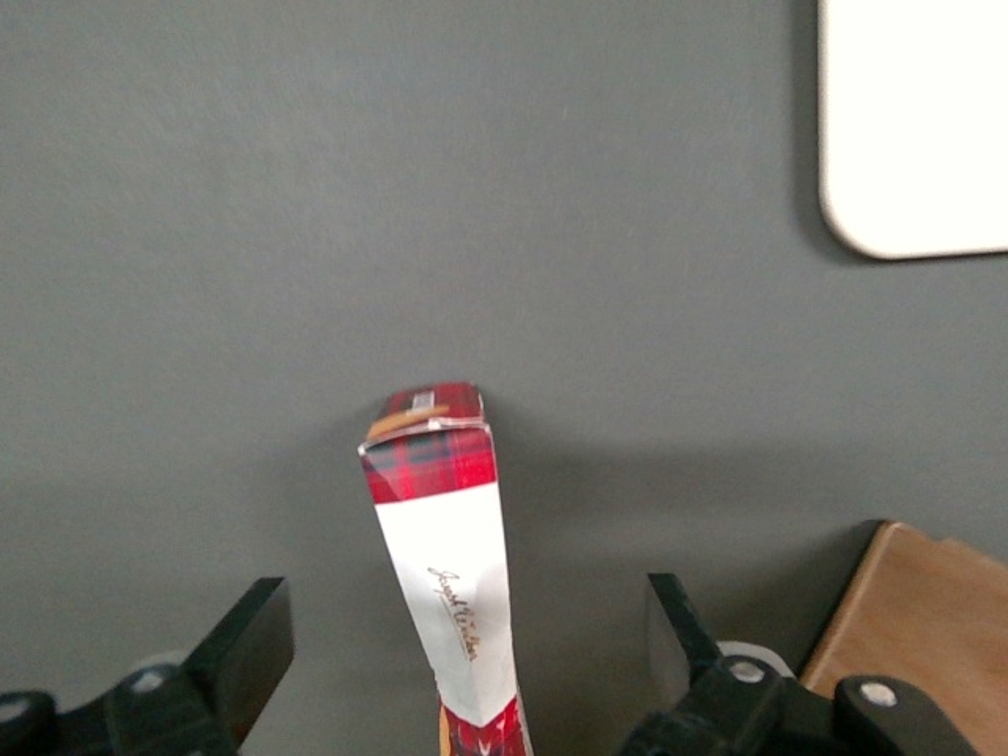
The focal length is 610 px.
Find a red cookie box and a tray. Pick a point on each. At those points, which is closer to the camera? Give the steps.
Red cookie box: at (449, 567), depth: about 18.1 cm
Tray: at (915, 125), depth: about 27.8 cm
Comparison: 18.1 < 27.8
Answer: red cookie box
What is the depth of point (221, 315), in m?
0.270
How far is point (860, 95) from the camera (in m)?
0.275
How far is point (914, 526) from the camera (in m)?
0.309
